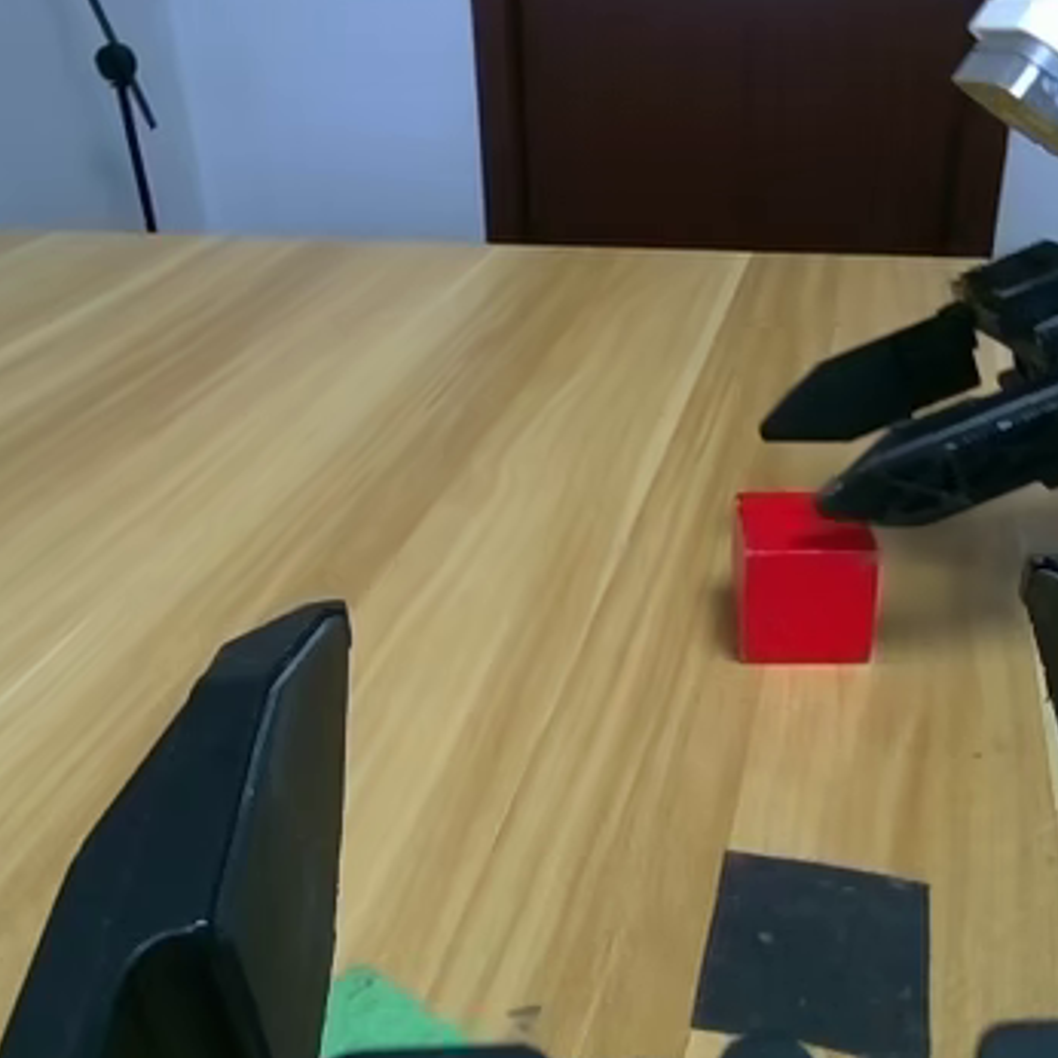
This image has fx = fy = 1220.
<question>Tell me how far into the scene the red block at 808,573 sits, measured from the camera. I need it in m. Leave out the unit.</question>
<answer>0.354</answer>
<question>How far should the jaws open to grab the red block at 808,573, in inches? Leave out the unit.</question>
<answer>1.6</answer>
